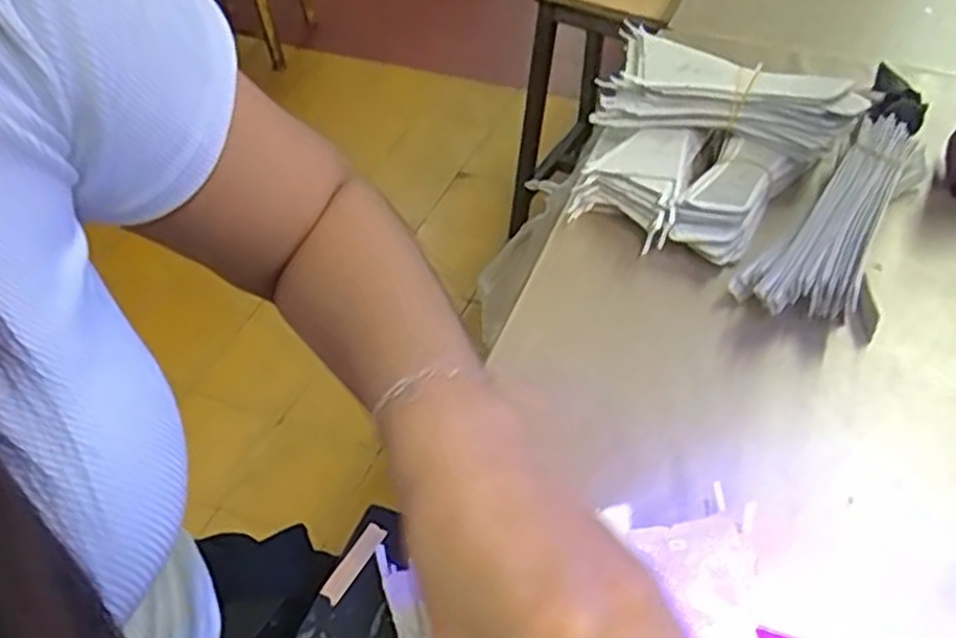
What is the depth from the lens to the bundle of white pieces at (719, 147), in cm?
57.8
